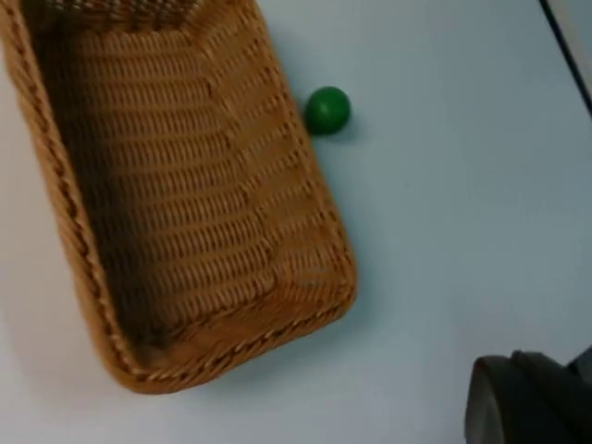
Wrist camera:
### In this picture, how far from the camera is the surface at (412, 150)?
0.618 m

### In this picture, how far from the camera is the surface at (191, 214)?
0.418 m

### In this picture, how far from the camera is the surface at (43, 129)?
0.315 m

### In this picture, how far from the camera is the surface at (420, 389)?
0.509 m

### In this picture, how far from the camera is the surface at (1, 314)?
0.330 m

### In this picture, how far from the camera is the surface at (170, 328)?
0.382 m

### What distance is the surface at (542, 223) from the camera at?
0.720 m

